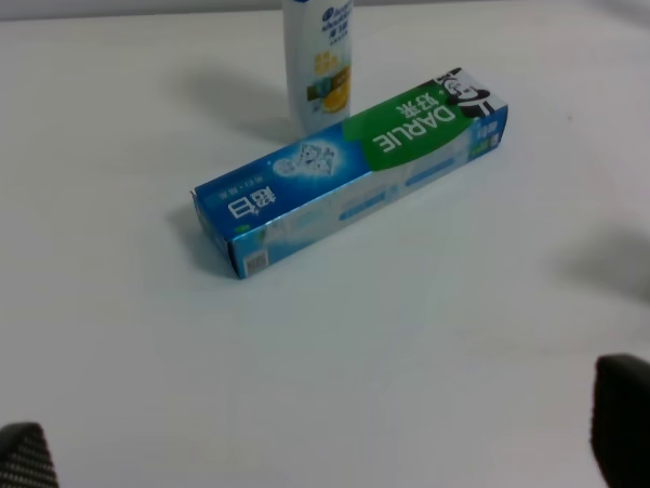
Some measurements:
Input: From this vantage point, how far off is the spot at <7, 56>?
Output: The depth is 23.5 in.
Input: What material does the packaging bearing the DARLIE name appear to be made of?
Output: It appears to be made of thin printed cardboard.
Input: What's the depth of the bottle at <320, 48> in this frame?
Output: Roughly 17.4 in.
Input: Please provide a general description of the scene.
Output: A long blue and green box lies diagonally on a plain white surface, with a mostly white bottle just behind it. Dark objects intrude at the lower left and lower right edges, and soft shadows fall across the surface.
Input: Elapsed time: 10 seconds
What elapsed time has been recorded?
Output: 10 seconds
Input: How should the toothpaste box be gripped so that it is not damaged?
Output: Gently, across its narrow sides.
